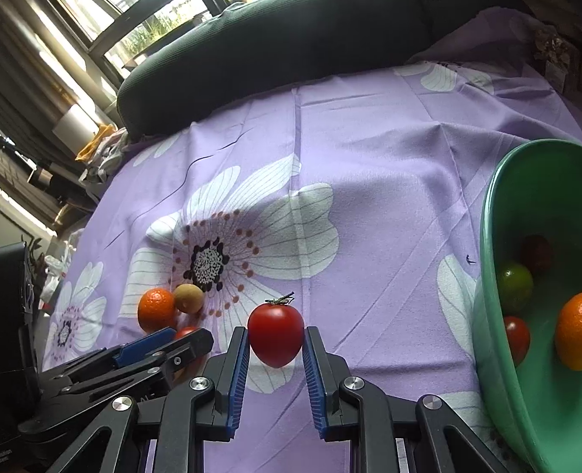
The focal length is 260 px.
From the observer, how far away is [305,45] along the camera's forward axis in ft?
1.320

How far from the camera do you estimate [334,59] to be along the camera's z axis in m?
0.409

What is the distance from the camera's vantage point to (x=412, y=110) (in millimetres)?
269

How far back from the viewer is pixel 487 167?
189 mm

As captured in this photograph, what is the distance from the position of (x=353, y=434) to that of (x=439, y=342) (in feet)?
0.256

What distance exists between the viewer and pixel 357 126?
0.284m

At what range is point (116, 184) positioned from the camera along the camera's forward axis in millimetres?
485

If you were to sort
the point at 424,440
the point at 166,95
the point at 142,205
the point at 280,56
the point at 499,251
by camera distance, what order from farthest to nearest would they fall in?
1. the point at 166,95
2. the point at 280,56
3. the point at 142,205
4. the point at 499,251
5. the point at 424,440

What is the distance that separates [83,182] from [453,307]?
2.960ft

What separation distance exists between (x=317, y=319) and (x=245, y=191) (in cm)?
13.9

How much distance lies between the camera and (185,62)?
45.1cm

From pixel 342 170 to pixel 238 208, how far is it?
0.097 meters

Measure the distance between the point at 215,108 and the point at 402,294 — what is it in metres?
0.538

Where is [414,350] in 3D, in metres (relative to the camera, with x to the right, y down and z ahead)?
(0.066, 0.058, 0.117)

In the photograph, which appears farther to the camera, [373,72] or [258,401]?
[373,72]

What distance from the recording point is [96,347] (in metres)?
0.237

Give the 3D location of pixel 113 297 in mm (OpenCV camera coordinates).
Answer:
(-226, 72, 272)

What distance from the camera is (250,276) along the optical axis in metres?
0.209

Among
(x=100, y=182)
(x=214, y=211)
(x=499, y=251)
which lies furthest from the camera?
(x=100, y=182)

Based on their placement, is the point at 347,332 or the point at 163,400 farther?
the point at 347,332

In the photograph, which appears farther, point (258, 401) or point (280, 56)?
point (280, 56)

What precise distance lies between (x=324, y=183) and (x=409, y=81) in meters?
0.272

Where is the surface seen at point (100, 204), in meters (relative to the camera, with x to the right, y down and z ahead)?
(-0.429, -0.087, 0.478)
